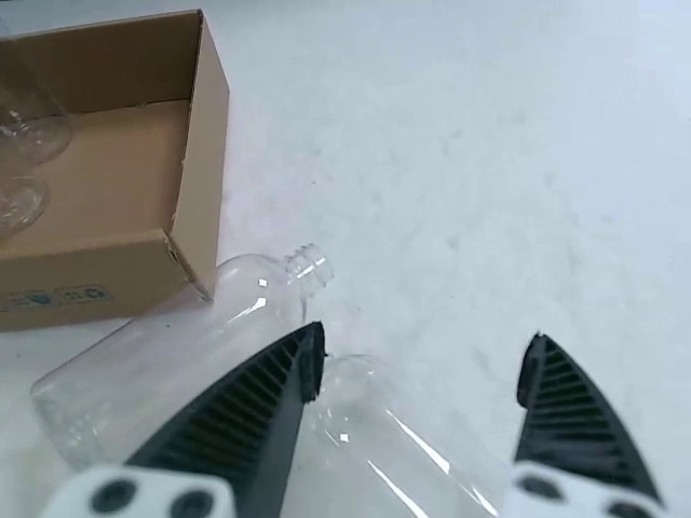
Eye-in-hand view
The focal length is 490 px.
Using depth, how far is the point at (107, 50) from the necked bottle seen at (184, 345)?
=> 170 mm
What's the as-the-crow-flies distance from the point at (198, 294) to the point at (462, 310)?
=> 113 mm
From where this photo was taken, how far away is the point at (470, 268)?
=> 218 mm
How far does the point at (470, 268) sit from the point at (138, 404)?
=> 151 mm
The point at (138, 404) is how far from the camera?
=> 200 mm
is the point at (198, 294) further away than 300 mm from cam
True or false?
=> false
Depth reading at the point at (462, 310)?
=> 208 mm
